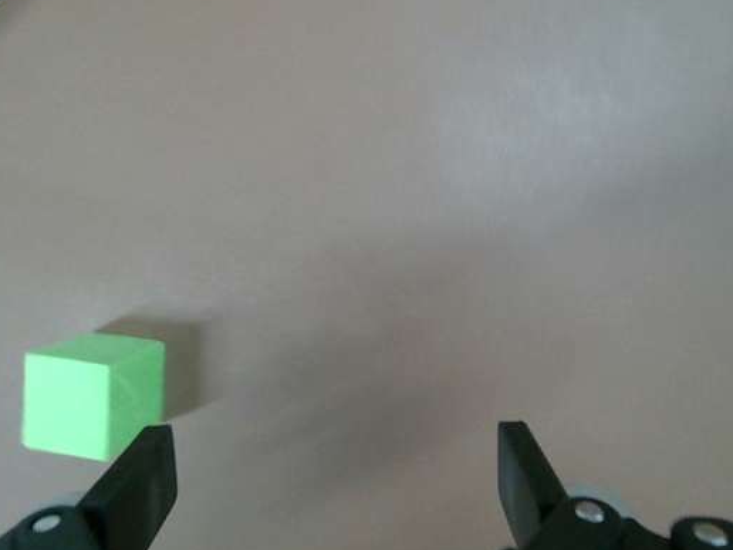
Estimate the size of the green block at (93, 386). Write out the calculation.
Real size ≈ 8.8 cm
Endpoints: (91, 459), (96, 332)
Apparent size = √((96 - 91)² + (459 - 332)²) = 127 px
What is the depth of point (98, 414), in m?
0.338
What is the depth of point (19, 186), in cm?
40.7
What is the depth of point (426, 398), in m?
0.365
